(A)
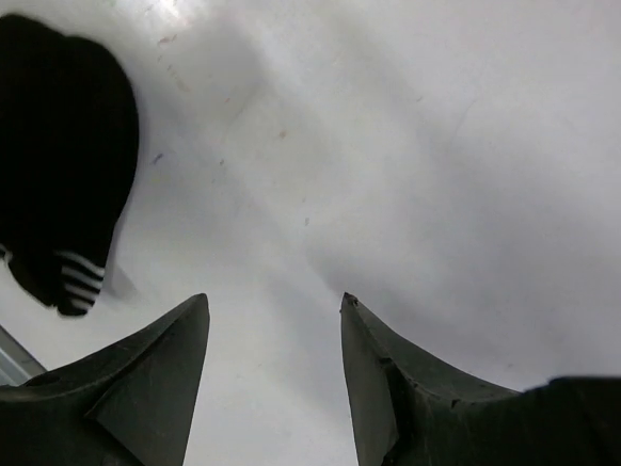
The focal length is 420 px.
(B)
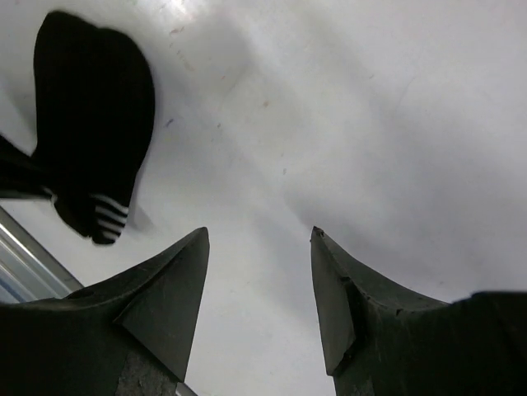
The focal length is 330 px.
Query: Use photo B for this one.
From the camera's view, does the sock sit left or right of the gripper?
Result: Left.
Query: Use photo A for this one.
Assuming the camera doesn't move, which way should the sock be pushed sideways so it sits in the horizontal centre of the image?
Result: Right.
